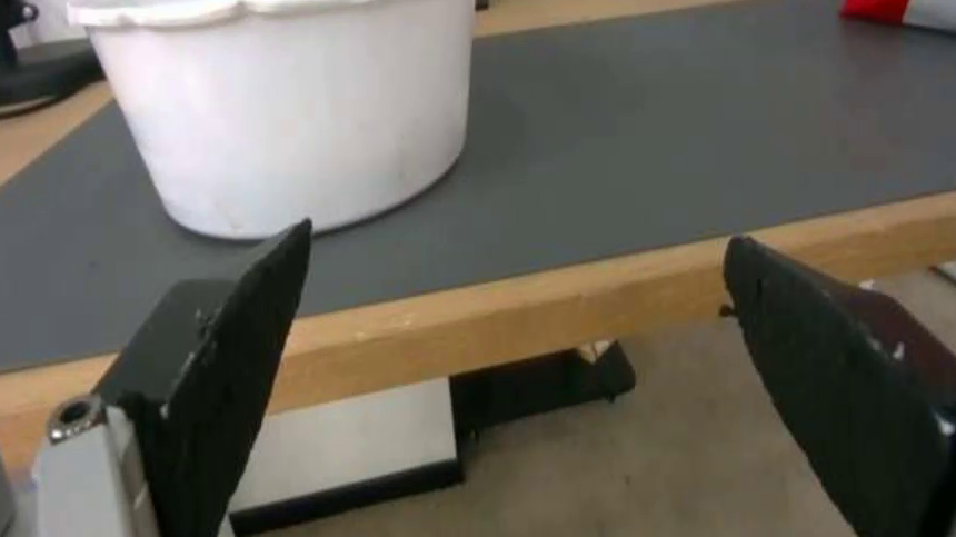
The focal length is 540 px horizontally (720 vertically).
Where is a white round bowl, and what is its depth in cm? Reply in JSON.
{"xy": [286, 85], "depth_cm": 24.8}
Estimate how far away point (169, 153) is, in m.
0.273
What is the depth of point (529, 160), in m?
0.344
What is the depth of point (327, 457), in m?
1.128
